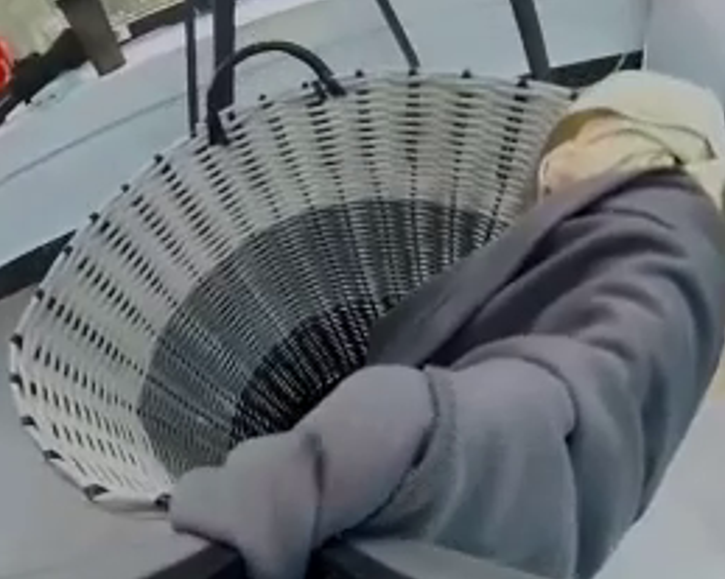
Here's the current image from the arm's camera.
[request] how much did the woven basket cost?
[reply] The photo doesn't show a price, so I can't tell.
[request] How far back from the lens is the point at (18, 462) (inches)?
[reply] Approx. 23.4in.
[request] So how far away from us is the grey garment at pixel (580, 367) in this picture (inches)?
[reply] Approx. 5.7in.
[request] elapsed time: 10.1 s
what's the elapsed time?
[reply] The elapsed time is 10.1 s.
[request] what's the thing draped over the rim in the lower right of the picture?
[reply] It's a grey piece of clothing or fabric.
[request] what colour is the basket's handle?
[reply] black
